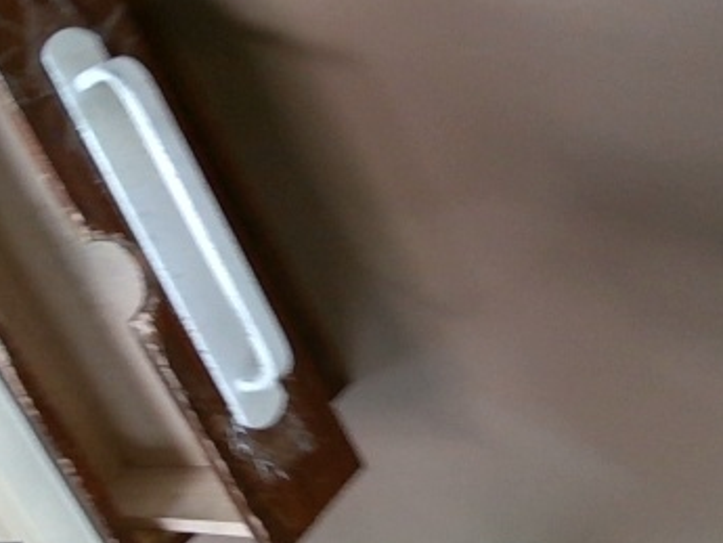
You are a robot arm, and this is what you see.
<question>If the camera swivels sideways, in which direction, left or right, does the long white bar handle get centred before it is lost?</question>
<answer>Left.</answer>
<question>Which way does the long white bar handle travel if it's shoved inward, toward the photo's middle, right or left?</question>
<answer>Right.</answer>
